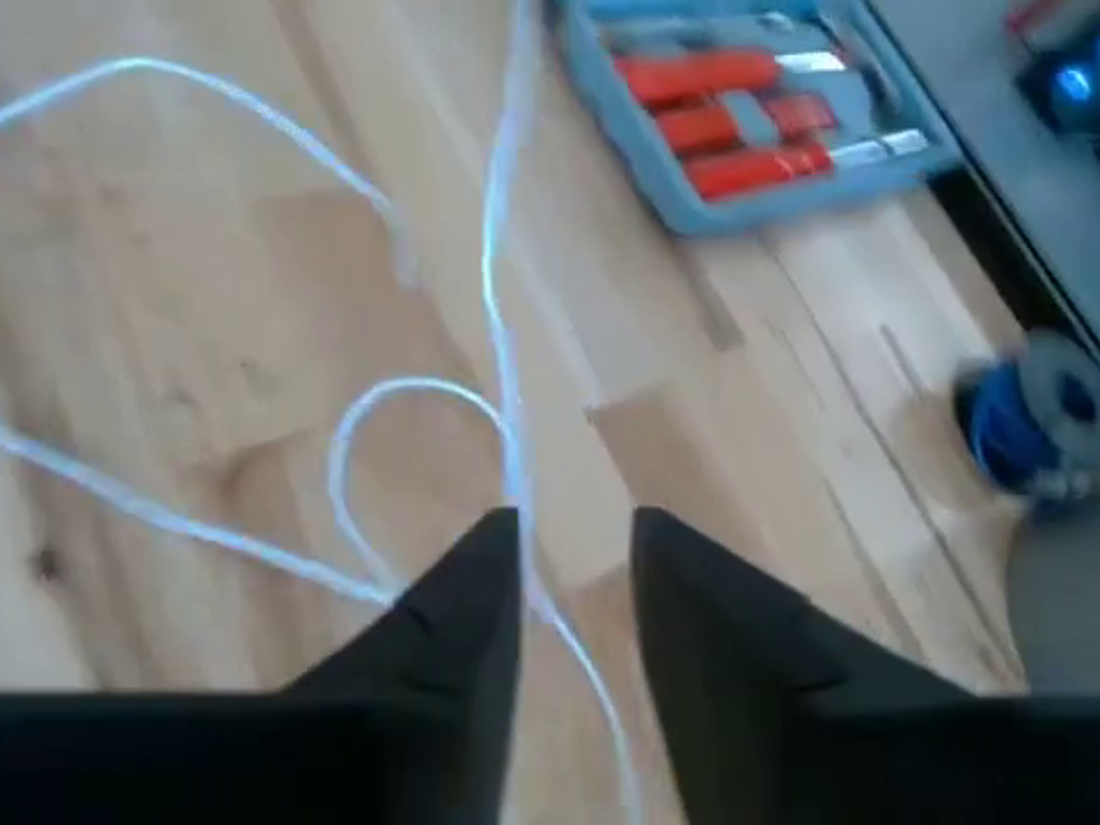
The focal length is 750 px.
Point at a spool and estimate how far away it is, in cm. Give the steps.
Position in the image: (1039, 411)
Edges: (1004, 361), (1086, 491)
Apparent size = sqrt((1086 - 1004)^2 + (491 - 361)^2) = 154 px
Actual size ≈ 6.4 cm
Depth = focal length * actual size / apparent size = 750 * 6.4 / 154 = 31.2 cm
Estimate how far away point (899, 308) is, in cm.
32.3
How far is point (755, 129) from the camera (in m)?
0.332
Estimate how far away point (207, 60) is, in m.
0.265
